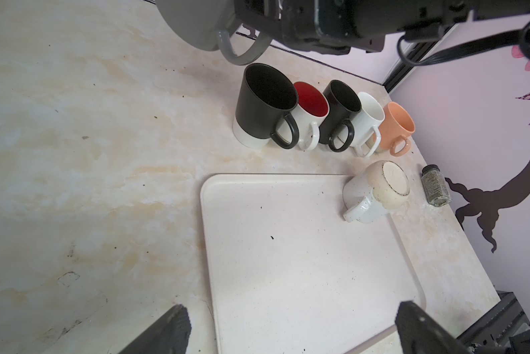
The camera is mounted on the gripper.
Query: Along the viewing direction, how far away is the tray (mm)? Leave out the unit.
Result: 316
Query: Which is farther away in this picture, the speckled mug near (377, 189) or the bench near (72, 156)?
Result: speckled mug
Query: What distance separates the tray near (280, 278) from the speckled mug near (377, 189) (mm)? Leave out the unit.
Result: 213
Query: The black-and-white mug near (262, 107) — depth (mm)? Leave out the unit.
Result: 316
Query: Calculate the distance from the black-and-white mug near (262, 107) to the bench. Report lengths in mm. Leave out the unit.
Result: 235
